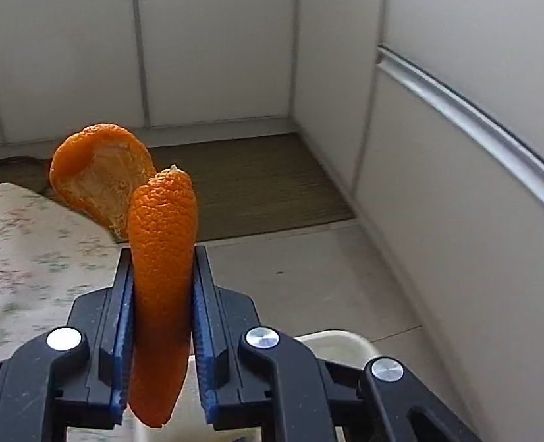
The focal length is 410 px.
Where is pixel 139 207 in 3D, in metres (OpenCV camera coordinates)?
(-0.034, -0.003, 0.101)

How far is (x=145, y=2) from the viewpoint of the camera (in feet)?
2.61

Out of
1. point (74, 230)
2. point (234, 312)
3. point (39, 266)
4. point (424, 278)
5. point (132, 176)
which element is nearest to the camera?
point (234, 312)

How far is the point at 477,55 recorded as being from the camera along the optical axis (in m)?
0.44

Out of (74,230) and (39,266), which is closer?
(39,266)

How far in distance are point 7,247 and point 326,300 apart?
0.55 metres

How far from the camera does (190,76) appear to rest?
955 millimetres

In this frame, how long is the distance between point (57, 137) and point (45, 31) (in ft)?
0.97

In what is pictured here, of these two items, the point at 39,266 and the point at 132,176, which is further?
the point at 39,266

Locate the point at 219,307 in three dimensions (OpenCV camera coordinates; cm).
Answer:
(-1.1, 2.0, 9.1)

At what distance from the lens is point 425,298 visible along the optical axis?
63.6cm

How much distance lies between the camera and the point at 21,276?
0.39 m

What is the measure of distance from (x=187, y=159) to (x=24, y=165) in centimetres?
46.0

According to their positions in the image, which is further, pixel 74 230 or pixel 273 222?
pixel 273 222

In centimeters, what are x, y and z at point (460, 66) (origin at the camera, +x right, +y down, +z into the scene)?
(26.3, -18.8, 47.6)

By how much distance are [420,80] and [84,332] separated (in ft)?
1.97

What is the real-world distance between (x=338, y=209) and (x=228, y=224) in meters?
0.26

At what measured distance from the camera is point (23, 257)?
416 mm

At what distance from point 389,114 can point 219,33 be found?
48.6cm

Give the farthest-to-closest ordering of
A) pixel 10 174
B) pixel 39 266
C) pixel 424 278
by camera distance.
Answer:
pixel 10 174, pixel 424 278, pixel 39 266

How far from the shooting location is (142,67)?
899 millimetres

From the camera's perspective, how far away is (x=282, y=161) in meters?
1.08

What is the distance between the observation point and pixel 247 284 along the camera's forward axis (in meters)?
0.77
